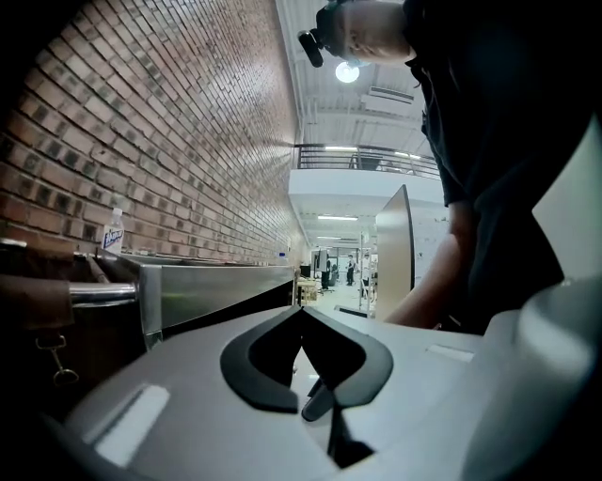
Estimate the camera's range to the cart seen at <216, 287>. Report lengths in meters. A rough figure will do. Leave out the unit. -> 0.22
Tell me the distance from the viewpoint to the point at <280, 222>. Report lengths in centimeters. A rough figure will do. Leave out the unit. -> 247
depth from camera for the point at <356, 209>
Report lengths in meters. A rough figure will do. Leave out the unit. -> 3.56
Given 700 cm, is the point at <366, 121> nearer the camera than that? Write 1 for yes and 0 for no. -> 1
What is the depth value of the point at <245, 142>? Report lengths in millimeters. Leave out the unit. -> 1078
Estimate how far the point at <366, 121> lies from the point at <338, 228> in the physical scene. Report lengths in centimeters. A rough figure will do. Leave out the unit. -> 387
